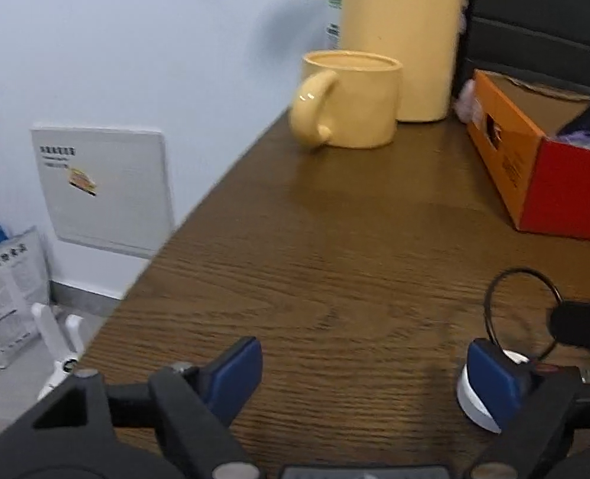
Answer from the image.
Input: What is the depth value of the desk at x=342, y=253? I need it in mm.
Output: The desk at x=342, y=253 sits about 255 mm away.
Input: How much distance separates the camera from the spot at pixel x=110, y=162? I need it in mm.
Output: Maybe 936 mm.
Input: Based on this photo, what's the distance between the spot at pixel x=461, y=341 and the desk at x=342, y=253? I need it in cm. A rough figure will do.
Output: Roughly 9 cm.
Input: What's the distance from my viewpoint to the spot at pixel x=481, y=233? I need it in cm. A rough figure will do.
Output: Depth: 27 cm.
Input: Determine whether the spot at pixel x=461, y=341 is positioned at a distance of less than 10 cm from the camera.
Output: no
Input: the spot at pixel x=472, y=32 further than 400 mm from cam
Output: yes
